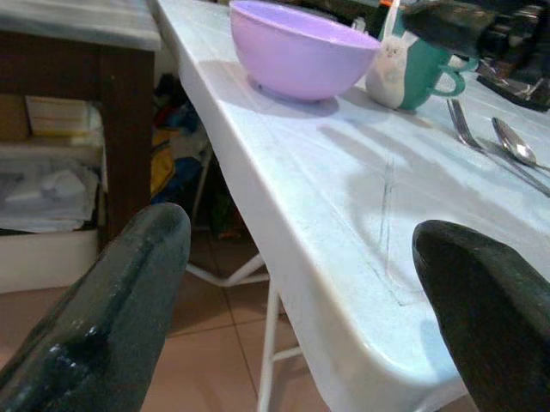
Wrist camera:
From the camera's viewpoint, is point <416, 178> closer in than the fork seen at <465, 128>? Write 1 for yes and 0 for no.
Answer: 1
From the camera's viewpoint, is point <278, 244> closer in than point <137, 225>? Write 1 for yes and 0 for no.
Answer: 0
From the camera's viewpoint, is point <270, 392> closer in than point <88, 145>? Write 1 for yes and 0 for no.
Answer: 1
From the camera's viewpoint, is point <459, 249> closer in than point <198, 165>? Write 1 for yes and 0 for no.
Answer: 1
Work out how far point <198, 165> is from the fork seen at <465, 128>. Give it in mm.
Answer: 636 mm
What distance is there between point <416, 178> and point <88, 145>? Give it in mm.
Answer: 884 mm
